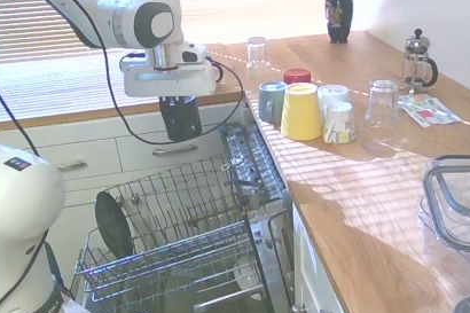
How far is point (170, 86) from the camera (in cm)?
96.8
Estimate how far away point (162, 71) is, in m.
0.942
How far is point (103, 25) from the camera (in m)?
0.822
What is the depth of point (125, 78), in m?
0.968
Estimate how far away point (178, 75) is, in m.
0.959
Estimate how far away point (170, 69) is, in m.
0.942
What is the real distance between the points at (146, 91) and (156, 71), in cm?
5.2
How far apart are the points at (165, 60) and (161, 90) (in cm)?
8.2
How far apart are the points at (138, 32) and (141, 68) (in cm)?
16.3
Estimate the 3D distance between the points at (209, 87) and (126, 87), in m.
0.183
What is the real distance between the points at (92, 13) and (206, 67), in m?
0.245
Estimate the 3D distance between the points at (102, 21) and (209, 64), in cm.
23.6
